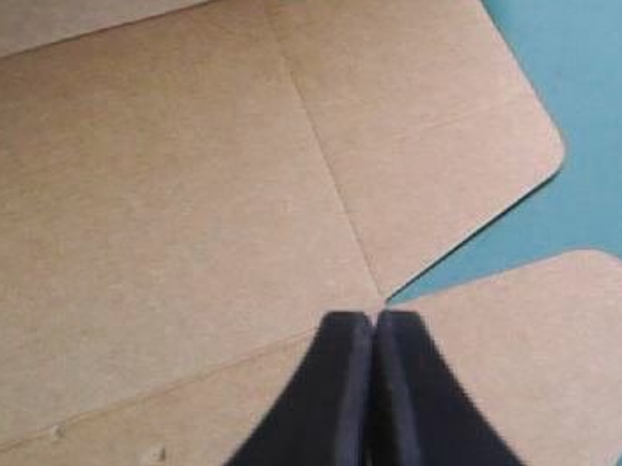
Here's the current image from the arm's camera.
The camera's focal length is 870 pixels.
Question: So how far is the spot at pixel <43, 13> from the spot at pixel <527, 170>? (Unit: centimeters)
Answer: Around 23.4cm, point to point.

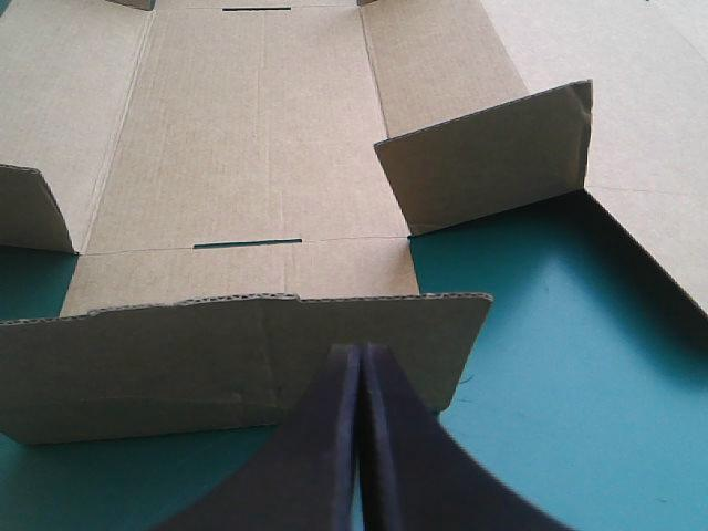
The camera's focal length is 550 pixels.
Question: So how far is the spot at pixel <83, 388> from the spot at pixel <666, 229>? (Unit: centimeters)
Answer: Around 29.6cm, point to point.

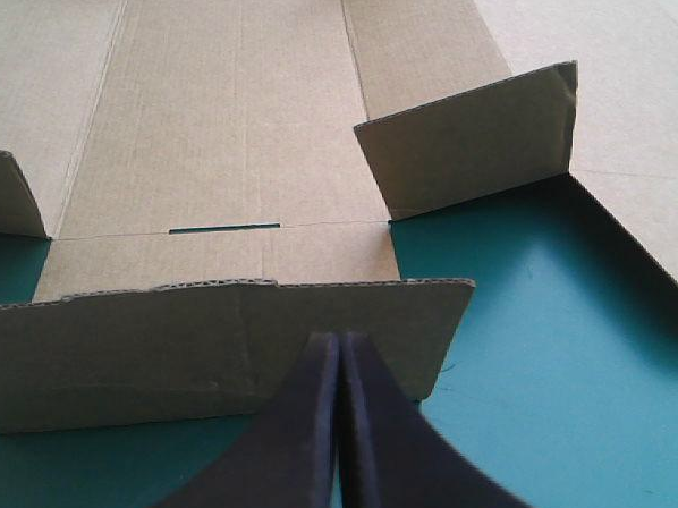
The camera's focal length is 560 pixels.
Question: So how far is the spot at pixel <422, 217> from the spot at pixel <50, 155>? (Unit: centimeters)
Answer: Around 22.0cm, point to point.

